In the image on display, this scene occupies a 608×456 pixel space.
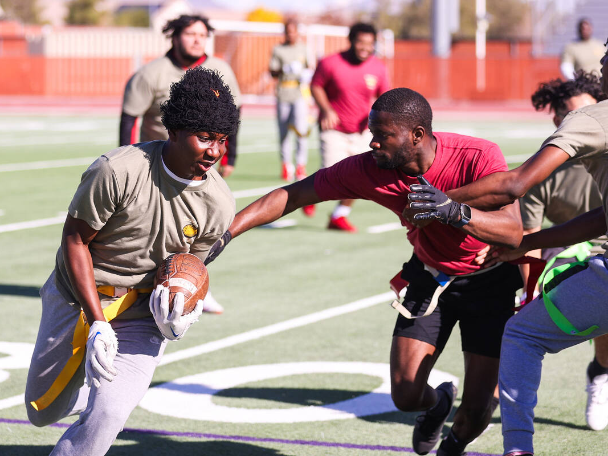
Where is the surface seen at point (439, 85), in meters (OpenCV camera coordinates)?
(5.40, -5.69, 40.63)

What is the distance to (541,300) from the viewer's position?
13.9 ft

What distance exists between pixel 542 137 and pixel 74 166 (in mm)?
11779

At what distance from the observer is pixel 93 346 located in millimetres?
4046

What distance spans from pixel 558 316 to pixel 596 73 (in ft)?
10.2

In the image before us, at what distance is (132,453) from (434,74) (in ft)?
120

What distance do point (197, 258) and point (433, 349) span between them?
1.34 m

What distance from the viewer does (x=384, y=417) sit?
18.9 feet

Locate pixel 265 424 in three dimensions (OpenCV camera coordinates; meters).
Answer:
(-0.21, 1.08, 5.59)

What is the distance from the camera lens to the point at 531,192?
5875 millimetres

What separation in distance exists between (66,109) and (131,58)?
18.2 ft

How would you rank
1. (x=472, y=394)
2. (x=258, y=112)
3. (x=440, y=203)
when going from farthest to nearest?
(x=258, y=112)
(x=472, y=394)
(x=440, y=203)

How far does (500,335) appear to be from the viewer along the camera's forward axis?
4.93m

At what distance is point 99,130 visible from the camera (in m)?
28.4

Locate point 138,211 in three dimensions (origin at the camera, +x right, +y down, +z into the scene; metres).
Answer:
(-0.70, -0.07, 4.30)

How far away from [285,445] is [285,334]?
2.28 m

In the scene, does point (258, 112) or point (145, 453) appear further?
point (258, 112)

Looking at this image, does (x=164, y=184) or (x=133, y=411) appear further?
(x=133, y=411)

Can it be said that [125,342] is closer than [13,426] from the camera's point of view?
Yes

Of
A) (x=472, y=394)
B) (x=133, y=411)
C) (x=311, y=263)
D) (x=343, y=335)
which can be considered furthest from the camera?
(x=311, y=263)

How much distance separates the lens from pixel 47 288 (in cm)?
463

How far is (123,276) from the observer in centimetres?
446

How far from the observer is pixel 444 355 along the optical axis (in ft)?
22.9
